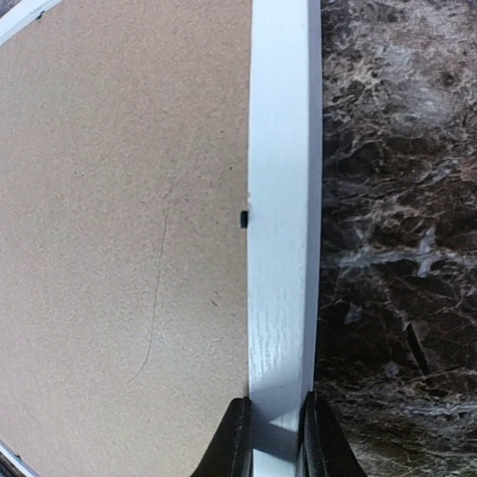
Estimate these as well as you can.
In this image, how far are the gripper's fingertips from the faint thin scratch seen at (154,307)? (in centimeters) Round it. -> 5
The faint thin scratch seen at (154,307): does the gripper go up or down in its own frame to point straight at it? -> up
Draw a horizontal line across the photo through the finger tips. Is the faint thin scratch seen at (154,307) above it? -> yes
